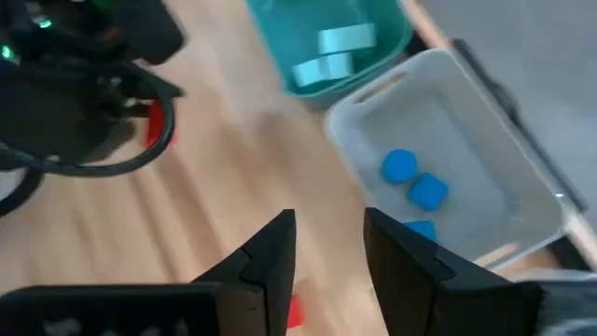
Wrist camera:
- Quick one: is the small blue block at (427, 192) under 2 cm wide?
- no
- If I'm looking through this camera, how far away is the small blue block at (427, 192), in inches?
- Looks like 12.4 in.
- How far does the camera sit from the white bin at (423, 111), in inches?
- Close to 14.1 in.
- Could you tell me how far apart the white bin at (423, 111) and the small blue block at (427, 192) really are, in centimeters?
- It comes to 10.5 cm.
